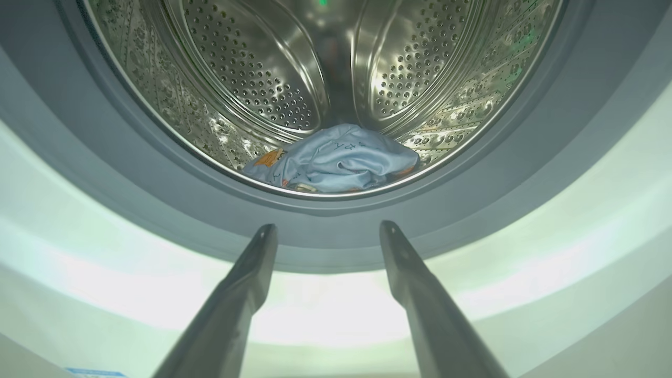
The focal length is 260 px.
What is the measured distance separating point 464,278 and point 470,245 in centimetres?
3.8

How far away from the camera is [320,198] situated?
0.24m

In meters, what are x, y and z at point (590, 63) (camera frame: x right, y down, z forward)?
(0.143, -0.079, 0.132)

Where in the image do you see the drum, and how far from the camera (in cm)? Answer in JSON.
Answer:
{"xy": [247, 84], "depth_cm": 42.4}

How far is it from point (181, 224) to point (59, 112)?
79 millimetres

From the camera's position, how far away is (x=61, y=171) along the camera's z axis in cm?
12.6

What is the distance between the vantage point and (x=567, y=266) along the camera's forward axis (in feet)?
0.62

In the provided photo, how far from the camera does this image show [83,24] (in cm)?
12.6

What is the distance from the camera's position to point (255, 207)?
0.635ft

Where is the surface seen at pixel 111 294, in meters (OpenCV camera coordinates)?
(-0.157, 0.064, 0.175)

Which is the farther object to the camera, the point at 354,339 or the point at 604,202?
the point at 354,339

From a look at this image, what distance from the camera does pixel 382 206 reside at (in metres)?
0.22

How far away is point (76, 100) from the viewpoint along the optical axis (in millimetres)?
118

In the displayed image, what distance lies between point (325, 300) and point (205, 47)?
16.46 inches

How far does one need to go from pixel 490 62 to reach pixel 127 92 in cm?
42.7

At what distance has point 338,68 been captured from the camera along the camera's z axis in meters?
0.41

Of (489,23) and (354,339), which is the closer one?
(354,339)

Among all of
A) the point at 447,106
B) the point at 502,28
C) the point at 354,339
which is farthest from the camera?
the point at 447,106
